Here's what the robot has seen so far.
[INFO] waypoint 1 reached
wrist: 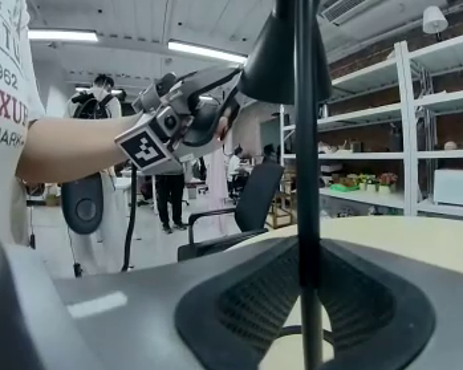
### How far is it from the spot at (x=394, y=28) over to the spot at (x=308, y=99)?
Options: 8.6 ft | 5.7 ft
8.6 ft

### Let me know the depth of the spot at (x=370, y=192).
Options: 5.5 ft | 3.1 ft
5.5 ft

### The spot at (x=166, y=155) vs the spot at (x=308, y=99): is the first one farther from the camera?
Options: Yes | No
Yes

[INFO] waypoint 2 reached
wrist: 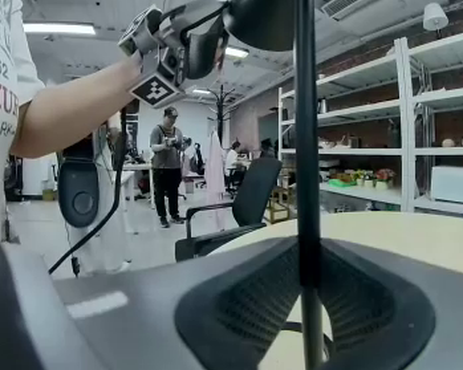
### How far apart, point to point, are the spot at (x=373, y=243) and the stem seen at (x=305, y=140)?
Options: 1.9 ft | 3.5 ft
1.9 ft

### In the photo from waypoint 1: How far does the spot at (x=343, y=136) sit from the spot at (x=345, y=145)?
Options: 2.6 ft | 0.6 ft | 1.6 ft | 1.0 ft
1.6 ft

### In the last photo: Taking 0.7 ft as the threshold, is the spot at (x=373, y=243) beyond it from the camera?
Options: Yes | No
Yes

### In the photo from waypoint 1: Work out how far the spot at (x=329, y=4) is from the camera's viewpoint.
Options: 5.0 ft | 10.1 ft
5.0 ft

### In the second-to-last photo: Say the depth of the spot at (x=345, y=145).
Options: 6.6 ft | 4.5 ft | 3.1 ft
6.6 ft

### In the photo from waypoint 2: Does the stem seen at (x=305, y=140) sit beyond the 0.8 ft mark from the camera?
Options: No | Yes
No

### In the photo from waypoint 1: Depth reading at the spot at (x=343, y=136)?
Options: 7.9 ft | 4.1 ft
7.9 ft

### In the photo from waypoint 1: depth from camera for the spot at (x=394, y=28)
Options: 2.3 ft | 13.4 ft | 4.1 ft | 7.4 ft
4.1 ft

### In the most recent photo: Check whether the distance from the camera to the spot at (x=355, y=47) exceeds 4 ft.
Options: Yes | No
Yes

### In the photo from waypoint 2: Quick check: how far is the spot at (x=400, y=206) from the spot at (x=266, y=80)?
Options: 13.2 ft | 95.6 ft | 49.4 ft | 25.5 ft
13.2 ft

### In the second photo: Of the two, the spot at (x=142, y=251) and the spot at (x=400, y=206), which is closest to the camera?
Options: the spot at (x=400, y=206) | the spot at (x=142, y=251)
the spot at (x=400, y=206)

